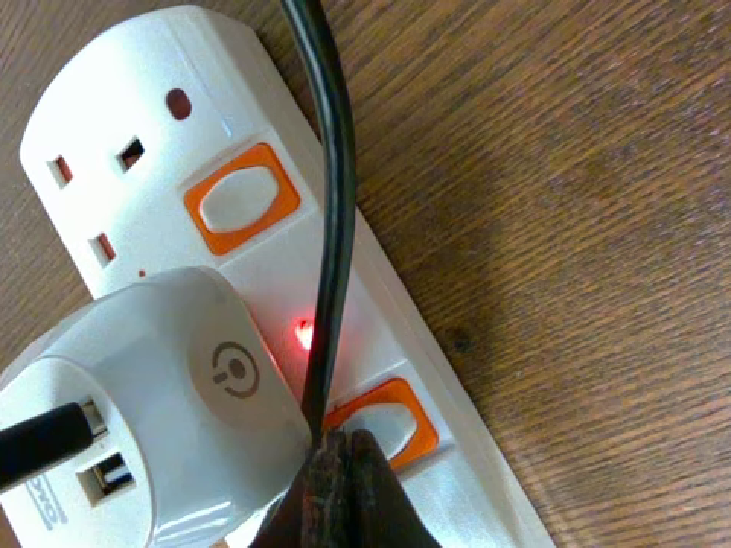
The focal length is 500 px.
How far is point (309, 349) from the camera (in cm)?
9.4
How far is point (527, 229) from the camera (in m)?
0.10
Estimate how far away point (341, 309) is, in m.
0.09
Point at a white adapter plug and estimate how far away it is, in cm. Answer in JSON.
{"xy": [157, 355], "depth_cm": 8.0}
